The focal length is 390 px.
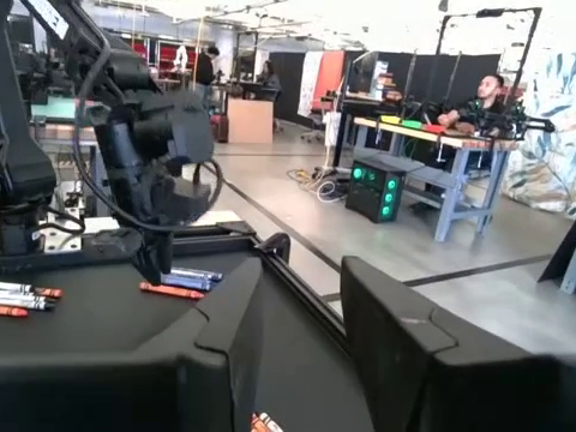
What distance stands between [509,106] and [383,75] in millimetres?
1247

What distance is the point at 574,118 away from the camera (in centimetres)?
380.3

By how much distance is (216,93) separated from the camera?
192.16 inches

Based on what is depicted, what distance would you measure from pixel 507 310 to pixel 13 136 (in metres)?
2.415

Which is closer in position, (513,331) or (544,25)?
(513,331)

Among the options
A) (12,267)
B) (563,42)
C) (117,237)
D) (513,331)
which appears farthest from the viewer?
(563,42)

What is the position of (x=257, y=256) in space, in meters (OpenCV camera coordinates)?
(-0.053, 0.068, 0.659)

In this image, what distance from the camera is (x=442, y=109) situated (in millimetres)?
3353

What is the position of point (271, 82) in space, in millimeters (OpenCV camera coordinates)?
(-216, -1731, 5022)

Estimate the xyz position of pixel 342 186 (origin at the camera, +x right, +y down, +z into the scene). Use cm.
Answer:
(51.8, -28.3, 378.3)

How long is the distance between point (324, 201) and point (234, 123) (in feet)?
6.570

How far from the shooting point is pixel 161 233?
0.456 metres

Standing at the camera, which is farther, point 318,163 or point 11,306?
point 318,163

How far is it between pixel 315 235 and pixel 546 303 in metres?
1.468

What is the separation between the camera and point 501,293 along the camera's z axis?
2.407 meters

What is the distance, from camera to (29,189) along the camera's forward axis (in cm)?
50.5

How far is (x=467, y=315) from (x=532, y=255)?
1.308 m

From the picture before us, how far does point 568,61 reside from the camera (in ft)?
12.479

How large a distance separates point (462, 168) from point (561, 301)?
1090mm

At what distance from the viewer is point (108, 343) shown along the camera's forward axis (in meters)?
0.417

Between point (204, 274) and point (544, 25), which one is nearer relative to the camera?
point (204, 274)

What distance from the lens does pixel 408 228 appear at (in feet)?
10.755

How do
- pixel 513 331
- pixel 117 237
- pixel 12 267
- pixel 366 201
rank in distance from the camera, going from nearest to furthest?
1. pixel 117 237
2. pixel 12 267
3. pixel 513 331
4. pixel 366 201
